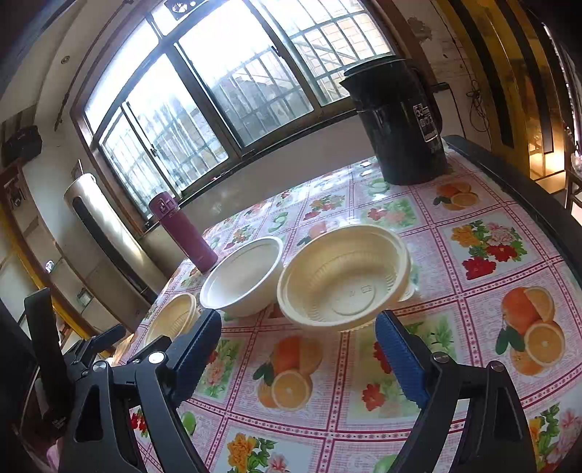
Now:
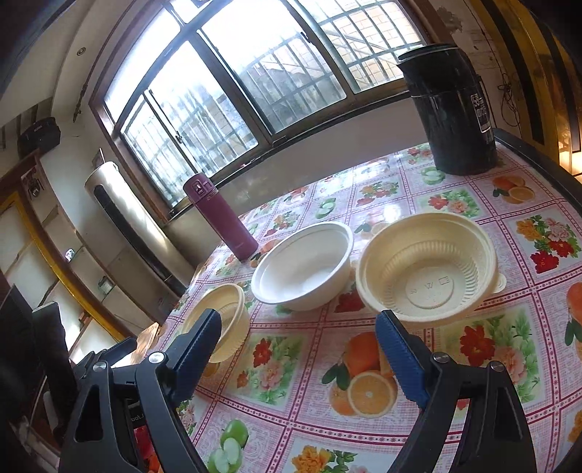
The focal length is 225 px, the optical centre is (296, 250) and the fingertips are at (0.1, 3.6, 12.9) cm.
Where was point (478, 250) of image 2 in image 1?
[397, 259]
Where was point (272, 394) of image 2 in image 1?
[215, 388]
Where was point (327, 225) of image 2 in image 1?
[266, 240]
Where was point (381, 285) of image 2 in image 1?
[307, 294]
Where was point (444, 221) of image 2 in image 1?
[368, 233]
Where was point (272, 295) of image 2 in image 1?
[216, 304]
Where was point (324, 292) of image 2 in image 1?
[251, 301]
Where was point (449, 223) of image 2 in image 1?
[372, 235]
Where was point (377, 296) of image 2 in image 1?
[300, 304]
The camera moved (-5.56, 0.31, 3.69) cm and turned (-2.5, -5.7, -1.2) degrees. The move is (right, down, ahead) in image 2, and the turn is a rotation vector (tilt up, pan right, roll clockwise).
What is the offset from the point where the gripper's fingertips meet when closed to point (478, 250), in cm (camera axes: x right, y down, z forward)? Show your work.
In image 1: (397, 259)
Lens distortion: too large to triangulate
Depth ≈ 16.8 cm
Right of the camera ≈ 18.0 cm
Down from the camera ≈ 0.0 cm
Offset = (right, down, depth) - fingertips = (18.0, 0.0, 16.8) - (0.1, 3.6, 12.9) = (17.9, -3.6, 3.9) cm
Between the fingers? no
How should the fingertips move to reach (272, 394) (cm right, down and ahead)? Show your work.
In image 1: (215, 388)
Lens distortion: too large to triangulate
Depth ≈ 21.1 cm
Right of the camera ≈ -2.6 cm
Down from the camera ≈ 15.9 cm
Offset = (right, down, depth) - fingertips = (-2.6, 15.9, 21.1) - (0.1, 3.6, 12.9) = (-2.7, 12.3, 8.2) cm
Between the fingers? no
